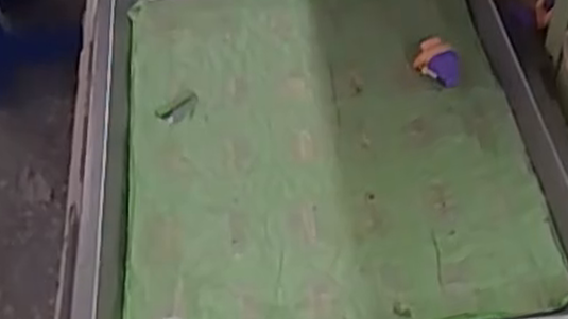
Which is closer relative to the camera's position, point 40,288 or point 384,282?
point 384,282

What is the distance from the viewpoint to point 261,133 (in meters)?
0.50

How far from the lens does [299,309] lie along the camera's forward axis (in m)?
0.41

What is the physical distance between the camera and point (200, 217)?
0.46 meters

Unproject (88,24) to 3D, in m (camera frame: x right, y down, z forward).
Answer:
(-0.135, -0.093, 0.583)

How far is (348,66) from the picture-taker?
0.54 metres

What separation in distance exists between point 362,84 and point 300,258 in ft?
0.47

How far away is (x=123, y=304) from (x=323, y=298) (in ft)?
0.33

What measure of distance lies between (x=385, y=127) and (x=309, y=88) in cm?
6.4

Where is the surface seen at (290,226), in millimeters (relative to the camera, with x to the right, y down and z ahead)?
(4, 36, 451)

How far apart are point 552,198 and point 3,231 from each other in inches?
47.09

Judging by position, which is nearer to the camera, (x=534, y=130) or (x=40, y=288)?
(x=534, y=130)

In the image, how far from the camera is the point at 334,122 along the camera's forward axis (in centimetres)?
51.6

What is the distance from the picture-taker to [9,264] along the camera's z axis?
139.6 centimetres

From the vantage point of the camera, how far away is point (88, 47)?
0.57 metres

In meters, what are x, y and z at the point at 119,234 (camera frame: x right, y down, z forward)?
(-0.088, 0.040, 0.450)

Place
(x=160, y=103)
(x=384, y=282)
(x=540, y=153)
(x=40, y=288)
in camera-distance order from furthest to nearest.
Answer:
1. (x=40, y=288)
2. (x=160, y=103)
3. (x=540, y=153)
4. (x=384, y=282)

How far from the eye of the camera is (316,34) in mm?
558

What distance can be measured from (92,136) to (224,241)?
119mm

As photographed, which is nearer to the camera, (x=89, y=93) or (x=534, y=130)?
(x=534, y=130)

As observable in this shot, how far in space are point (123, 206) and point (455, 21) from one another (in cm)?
26.1

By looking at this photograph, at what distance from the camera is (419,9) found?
574mm

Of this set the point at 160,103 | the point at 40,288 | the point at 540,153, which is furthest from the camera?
the point at 40,288
